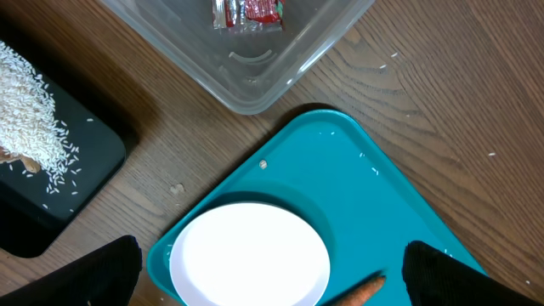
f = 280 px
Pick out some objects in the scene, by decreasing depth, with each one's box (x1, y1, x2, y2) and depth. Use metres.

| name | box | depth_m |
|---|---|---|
| white round bowl | [170, 202, 330, 306] | 0.330 |
| black tray | [0, 16, 136, 258] | 0.311 |
| teal plastic tray | [147, 110, 484, 306] | 0.304 |
| white rice pile | [0, 41, 69, 182] | 0.276 |
| clear plastic container | [103, 0, 374, 115] | 0.269 |
| red candy packet | [212, 0, 285, 32] | 0.212 |

